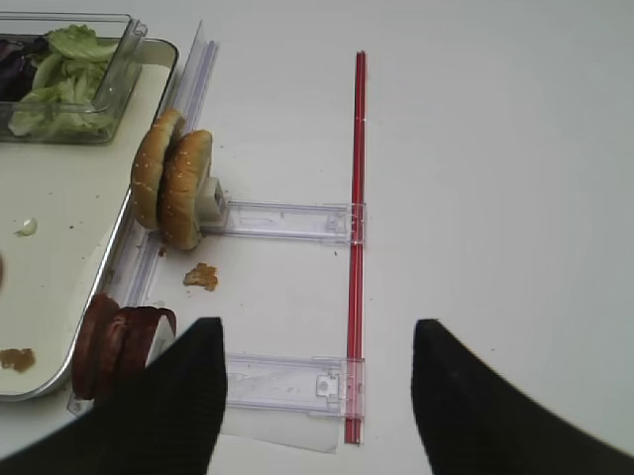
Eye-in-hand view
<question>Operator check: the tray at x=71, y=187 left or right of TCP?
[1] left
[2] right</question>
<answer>[1]</answer>
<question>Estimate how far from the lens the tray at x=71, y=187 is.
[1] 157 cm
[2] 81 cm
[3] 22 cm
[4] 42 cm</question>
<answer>[4]</answer>
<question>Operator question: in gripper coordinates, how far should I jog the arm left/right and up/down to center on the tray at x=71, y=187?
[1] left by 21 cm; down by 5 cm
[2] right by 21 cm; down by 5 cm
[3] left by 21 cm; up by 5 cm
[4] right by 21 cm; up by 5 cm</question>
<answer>[1]</answer>
